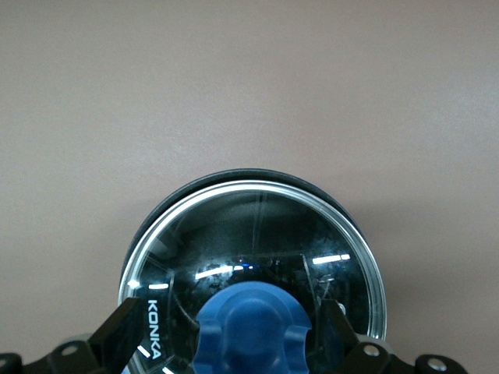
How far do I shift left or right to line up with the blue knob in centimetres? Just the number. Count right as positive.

1.2

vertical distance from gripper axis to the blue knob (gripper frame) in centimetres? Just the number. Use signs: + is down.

0.4

